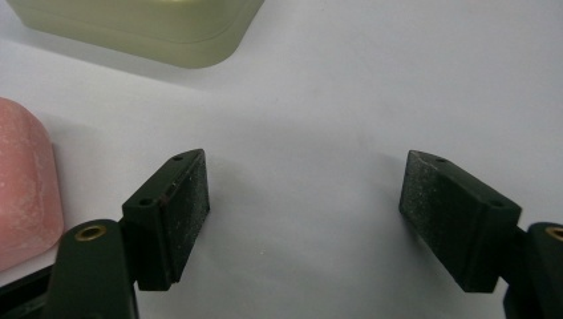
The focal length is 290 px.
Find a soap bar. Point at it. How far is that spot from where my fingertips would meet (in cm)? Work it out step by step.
Where the fingertips would meet: at (303, 176), depth ≈ 11.2 cm
Soap bar: at (23, 182), depth ≈ 8.4 cm
Ahead = object depth - fingertip depth = 8.4 - 11.2 = -2.8 cm
Right of the fingertips ≈ -8.4 cm
Down from the fingertips ≈ 0.0 cm
Straight-line distance = sqrt(ahead^2 + right^2 + down^2) = sqrt((-2.8)^2 + (-8.4)^2 + 0.0^2) = 8.9 cm
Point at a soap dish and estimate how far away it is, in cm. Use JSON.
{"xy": [142, 31], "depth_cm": 12.4}
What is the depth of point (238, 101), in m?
0.126
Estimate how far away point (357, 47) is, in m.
0.144
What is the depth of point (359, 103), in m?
0.127
